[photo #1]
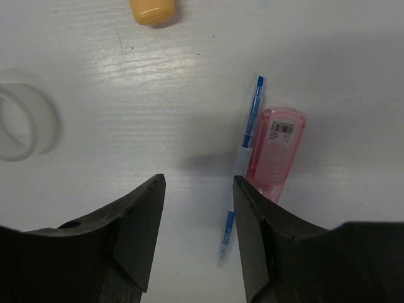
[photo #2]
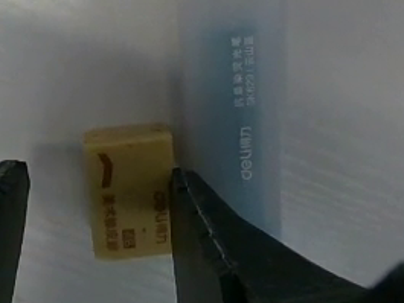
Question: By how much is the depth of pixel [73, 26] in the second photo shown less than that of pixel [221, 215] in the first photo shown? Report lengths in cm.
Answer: 3.9 centimeters

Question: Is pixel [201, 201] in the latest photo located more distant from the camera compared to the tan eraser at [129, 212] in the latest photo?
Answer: no

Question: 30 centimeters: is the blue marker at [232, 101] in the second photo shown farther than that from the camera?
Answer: no

